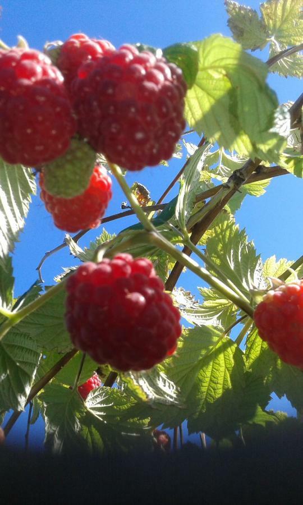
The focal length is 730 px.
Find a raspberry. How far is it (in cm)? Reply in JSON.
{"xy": [130, 106], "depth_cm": 13.0}
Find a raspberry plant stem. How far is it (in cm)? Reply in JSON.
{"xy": [176, 252], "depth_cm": 15.2}
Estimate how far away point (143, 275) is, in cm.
13.7
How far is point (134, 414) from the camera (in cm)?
20.1
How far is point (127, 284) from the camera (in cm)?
13.4
